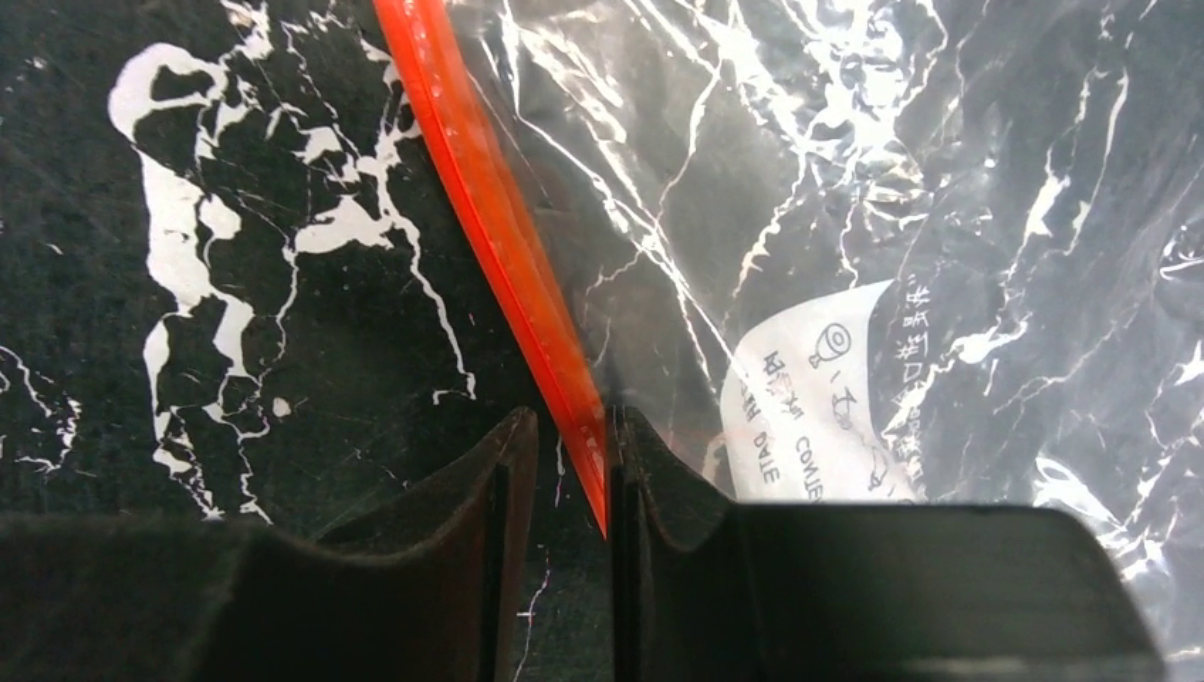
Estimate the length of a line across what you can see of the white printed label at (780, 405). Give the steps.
Actual span ≈ 4.1 cm
Edges: (721, 413), (867, 394)
Span in pixels = sqrt((867 - 721)^2 + (413 - 394)^2) = 147 px
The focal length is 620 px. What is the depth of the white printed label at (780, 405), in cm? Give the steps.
Depth = focal length * actual span / span in pixels = 620 * 4.1 / 147 = 17.3 cm
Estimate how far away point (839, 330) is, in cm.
15.8
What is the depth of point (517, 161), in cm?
12.9
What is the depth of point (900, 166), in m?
0.143
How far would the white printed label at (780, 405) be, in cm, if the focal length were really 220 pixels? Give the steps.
Depth = focal length * actual span / span in pixels = 220 * 4.1 / 147 = 6.1 cm
